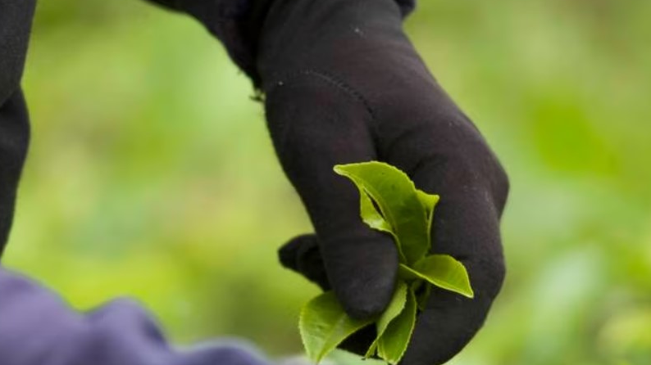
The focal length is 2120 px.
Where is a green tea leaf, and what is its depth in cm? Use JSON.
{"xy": [393, 205], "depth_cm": 93.1}
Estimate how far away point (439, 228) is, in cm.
95.6
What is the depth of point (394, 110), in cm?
100.1
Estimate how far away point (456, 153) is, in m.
0.99
